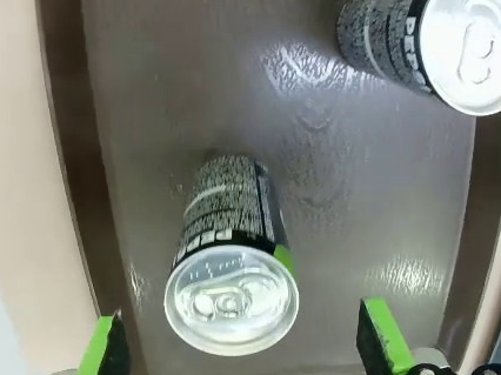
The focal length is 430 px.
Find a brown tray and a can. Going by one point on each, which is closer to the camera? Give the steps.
Brown tray: at (199, 12), depth ≈ 23.0 cm
Can: at (233, 298), depth ≈ 15.7 cm
Comparison: 15.7 < 23.0
Answer: can
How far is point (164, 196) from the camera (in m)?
0.273
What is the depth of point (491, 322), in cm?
32.4
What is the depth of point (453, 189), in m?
0.271
